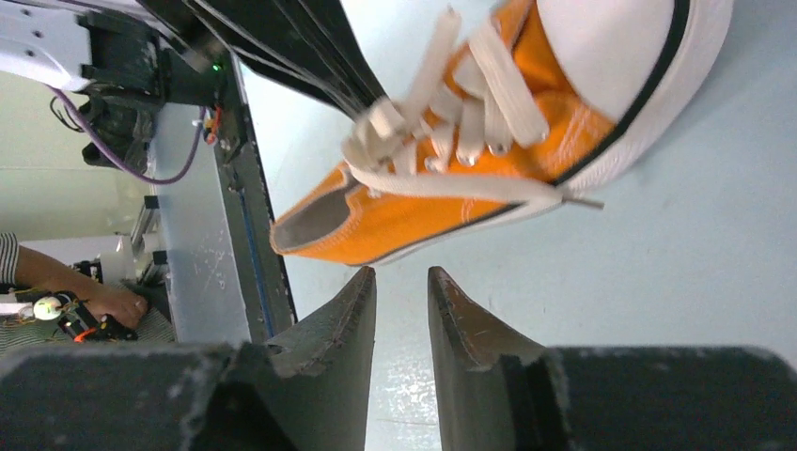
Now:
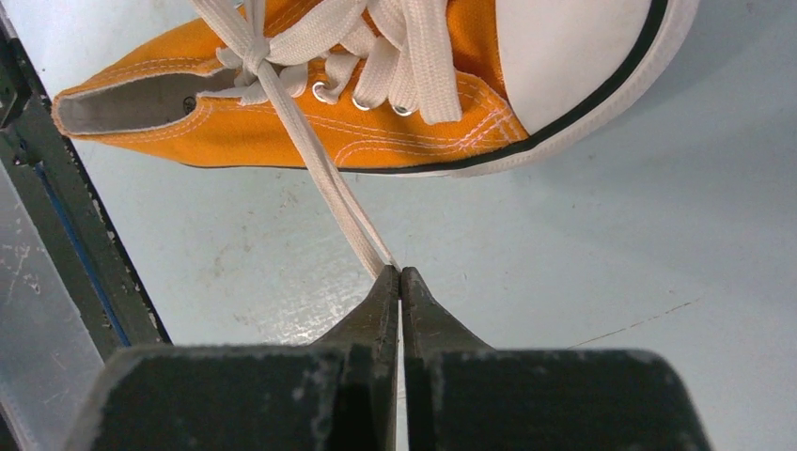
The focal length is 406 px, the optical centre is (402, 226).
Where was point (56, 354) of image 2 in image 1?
[224, 339]
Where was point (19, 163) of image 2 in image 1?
[230, 189]
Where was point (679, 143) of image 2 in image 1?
[758, 197]
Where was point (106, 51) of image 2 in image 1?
[297, 111]
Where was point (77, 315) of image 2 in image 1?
[243, 308]
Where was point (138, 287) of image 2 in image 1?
[287, 292]
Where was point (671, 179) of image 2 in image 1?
[751, 233]
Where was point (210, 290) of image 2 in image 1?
hidden
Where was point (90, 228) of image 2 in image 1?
[264, 241]
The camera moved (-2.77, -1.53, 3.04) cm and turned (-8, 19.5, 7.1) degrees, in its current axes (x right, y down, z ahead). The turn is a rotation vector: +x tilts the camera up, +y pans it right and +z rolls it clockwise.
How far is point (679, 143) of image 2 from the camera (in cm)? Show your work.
Same point in image 1: (758, 197)
Lens distortion: small
With the camera's turn undone = (758, 197) rotated by (8, -19.5, -7.1) degrees = (561, 121)
Parallax in x = 561 − 679 = -118 px
Pixels from centre = 561 − 402 = 159 px
Depth = (focal length × move right − pixels from centre × move ahead) ÷ parallax = (406 × (-2.77) − 159 × 3.04) ÷ (-118) = (-1124.62 − 483.36) ÷ (-118) = -1607.98 ÷ (-118) = 13.6 cm
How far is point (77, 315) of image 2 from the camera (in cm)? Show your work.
Same point in image 1: (243, 308)
Lens distortion: small
With the camera's turn undone = (243, 308) rotated by (8, -19.5, -7.1) degrees = (69, 294)
Parallax in y = 294 − 315 = -21 px
Pixels from centre = 294 − 226 = 68 px
Depth = (focal length × move down − pixels from centre × move ahead) ÷ parallax = (406 × (-1.53) − 68 × 3.04) ÷ (-21) = (-621.18 − 206.72) ÷ (-21) = -827.9 ÷ (-21) = 39.4 cm
